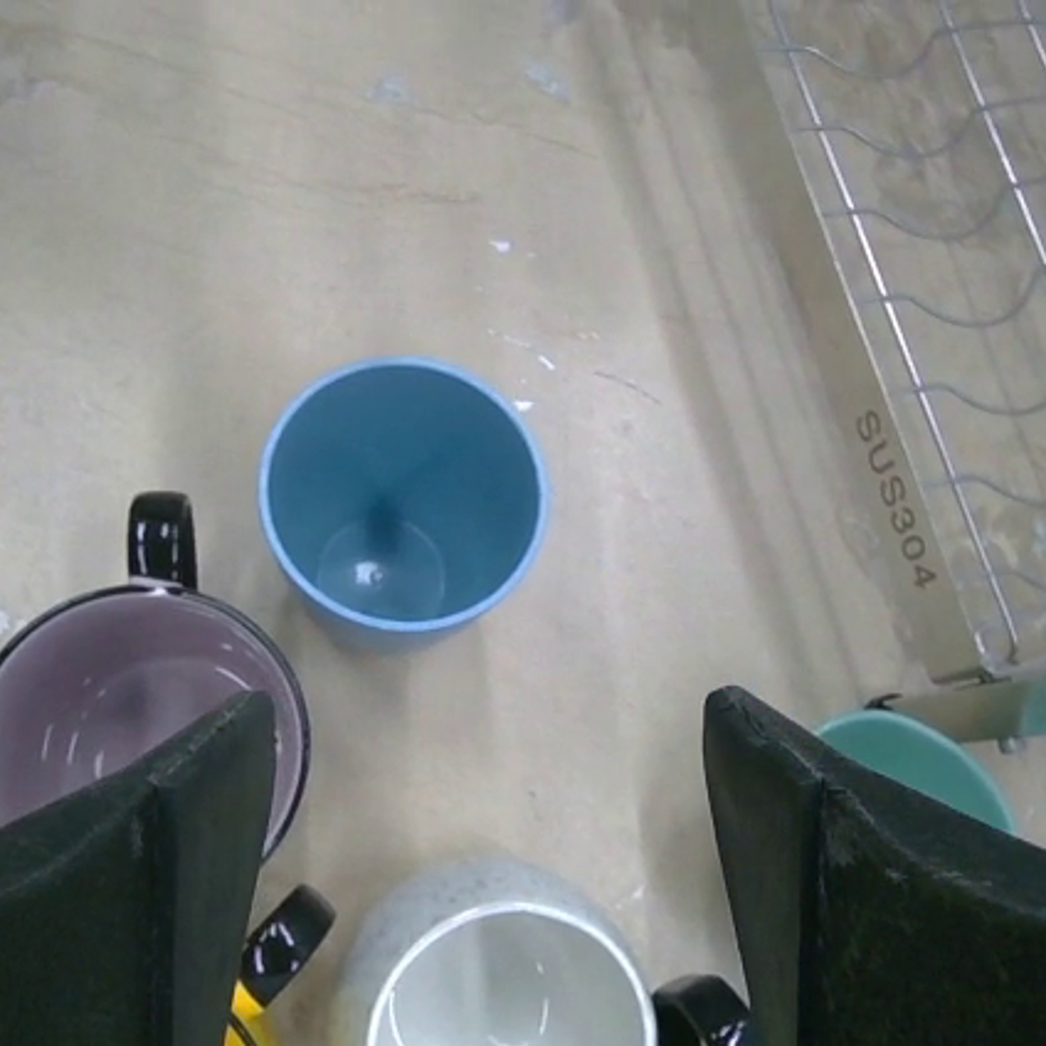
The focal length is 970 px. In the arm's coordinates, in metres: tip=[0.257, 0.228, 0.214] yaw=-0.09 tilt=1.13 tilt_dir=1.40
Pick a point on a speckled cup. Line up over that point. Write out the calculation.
Speckled cup: pixel (492, 1012)
Spot straight below the gripper: (391, 779)
Offset right in the image: about 0.036 m
Offset up in the image: about -0.080 m
Image right, in the arm's axes = (cos(yaw), sin(yaw)) = (cos(-0.09), sin(-0.09)) = (0.996, -0.090)
Image up, in the arm's axes = (-sin(yaw), cos(yaw)) = (0.090, 0.996)
Move = offset right * image right + offset up * image up = 0.036 * (0.996, -0.090) + (-0.080) * (0.090, 0.996) = (0.029, -0.083) m
New position = tip + move = (0.257, 0.228) + (0.029, -0.083) = (0.286, 0.145) m
Distance to move = sqrt(0.029^2 + (-0.083)^2) = 0.088 m
Lined up before the move (within 0.02 m)? 0.088 >= 0.02, so no
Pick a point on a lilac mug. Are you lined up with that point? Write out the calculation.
Lilac mug: pixel (124, 664)
Spot straight below the gripper: (391, 779)
Offset right in the image: about -0.086 m
Offset up in the image: about 0.030 m
Image right, in the arm's axes = (cos(yaw), sin(yaw)) = (cos(-0.09), sin(-0.09)) = (0.996, -0.090)
Image up, in the arm's axes = (-sin(yaw), cos(yaw)) = (0.090, 0.996)
Move = offset right * image right + offset up * image up = -0.086 * (0.996, -0.090) + 0.030 * (0.090, 0.996) = (-0.083, 0.038) m
New position = tip + move = (0.257, 0.228) + (-0.083, 0.038) = (0.174, 0.266) m
Distance to move = sqrt((-0.083)^2 + 0.038^2) = 0.091 m
Lined up (within 0.02 m)? 0.091 >= 0.02, so no
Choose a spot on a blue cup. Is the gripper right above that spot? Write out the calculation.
Blue cup: pixel (405, 492)
Spot straight below the gripper: (391, 779)
Offset right in the image: about 0.001 m
Offset up in the image: about 0.099 m
Image right, in the arm's axes = (cos(yaw), sin(yaw)) = (cos(-0.09), sin(-0.09)) = (0.996, -0.090)
Image up, in the arm's axes = (-sin(yaw), cos(yaw)) = (0.090, 0.996)
Move = offset right * image right + offset up * image up = 0.001 * (0.996, -0.090) + 0.099 * (0.090, 0.996) = (0.010, 0.099) m
New position = tip + move = (0.257, 0.228) + (0.010, 0.099) = (0.267, 0.327) m
Distance to move = sqrt(0.010^2 + 0.099^2) = 0.100 m
Lined up (within 0.02 m)? 0.100 >= 0.02, so no
